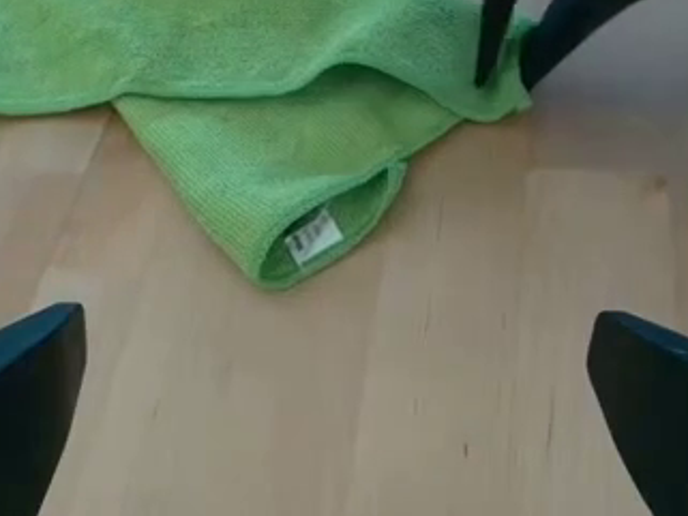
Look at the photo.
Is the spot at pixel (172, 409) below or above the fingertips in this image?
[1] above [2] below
2
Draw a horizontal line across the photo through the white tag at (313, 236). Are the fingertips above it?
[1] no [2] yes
1
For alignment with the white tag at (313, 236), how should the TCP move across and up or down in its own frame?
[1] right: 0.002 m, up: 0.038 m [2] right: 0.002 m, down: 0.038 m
2
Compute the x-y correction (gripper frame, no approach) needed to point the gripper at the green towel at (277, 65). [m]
Left: 0.012 m, up: 0.017 m.
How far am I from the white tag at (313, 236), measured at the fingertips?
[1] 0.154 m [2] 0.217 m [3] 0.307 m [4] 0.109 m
1
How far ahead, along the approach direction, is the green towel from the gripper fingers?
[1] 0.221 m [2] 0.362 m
1
